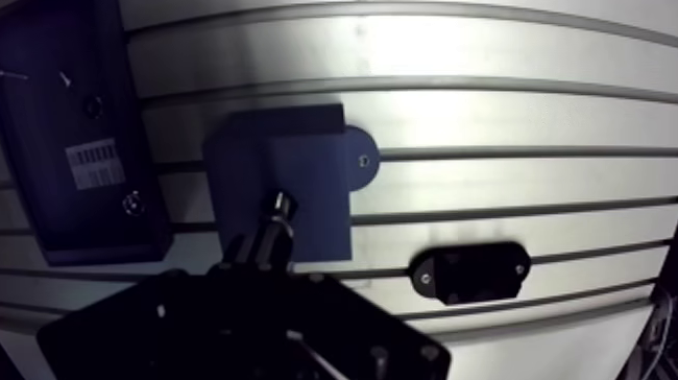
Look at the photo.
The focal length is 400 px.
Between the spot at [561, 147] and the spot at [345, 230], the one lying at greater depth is the spot at [561, 147].
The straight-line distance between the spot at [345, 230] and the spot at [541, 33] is 19cm.
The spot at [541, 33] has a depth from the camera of 23cm.
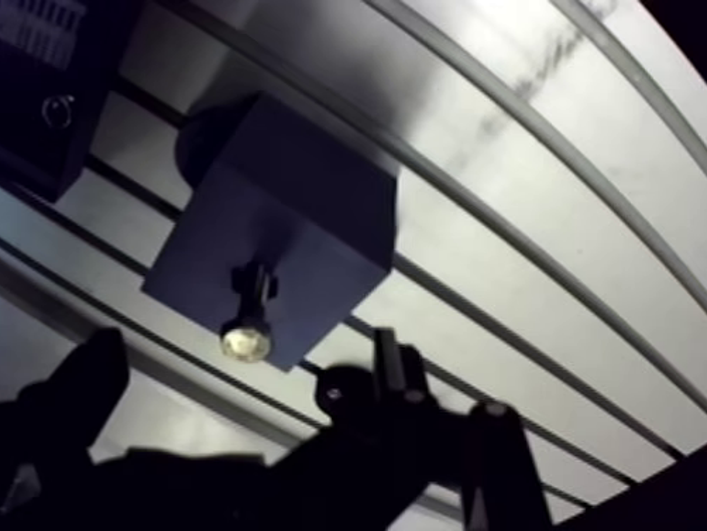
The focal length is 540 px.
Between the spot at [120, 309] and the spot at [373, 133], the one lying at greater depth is the spot at [120, 309].
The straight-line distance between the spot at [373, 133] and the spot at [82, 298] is 22cm.
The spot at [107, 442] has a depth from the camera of 41cm.
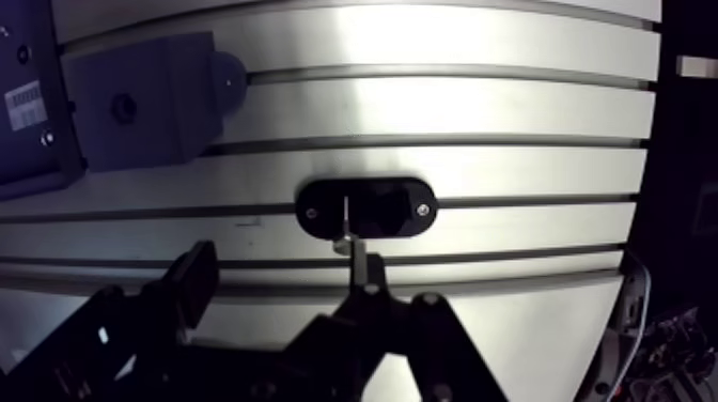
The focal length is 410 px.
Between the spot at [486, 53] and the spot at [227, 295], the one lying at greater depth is the spot at [227, 295].
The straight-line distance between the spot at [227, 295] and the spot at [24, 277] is 26cm.
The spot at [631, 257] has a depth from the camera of 33cm.
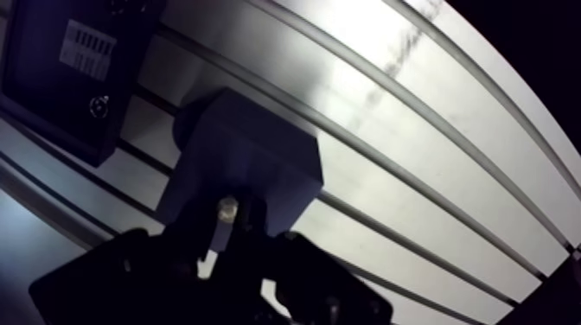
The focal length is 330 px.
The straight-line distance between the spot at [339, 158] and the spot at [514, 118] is 15cm.
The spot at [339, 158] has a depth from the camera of 24cm.
